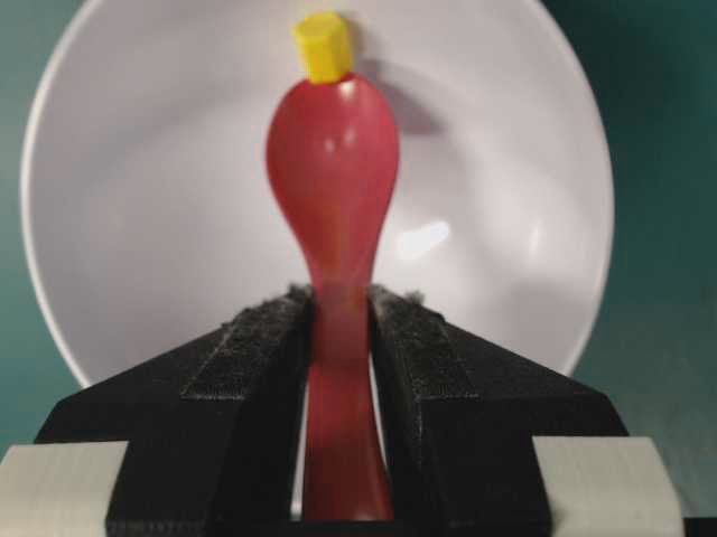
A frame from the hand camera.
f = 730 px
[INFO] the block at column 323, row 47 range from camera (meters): 0.186
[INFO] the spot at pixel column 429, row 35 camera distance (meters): 0.196
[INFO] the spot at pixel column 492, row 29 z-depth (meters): 0.179
